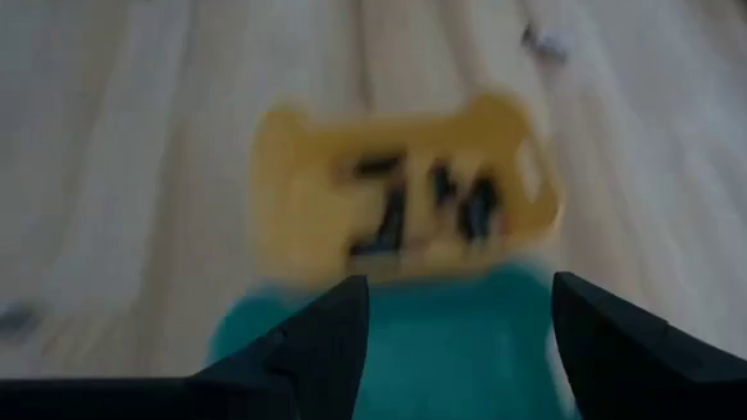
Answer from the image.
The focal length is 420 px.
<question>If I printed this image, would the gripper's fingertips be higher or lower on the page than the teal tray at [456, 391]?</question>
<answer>Higher.</answer>
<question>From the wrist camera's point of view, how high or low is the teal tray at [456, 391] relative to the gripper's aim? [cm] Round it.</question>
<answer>11 cm down.</answer>
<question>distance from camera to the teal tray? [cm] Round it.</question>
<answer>22 cm.</answer>
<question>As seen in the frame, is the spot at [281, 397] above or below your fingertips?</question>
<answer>Below.</answer>
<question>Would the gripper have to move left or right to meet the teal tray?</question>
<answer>Right.</answer>
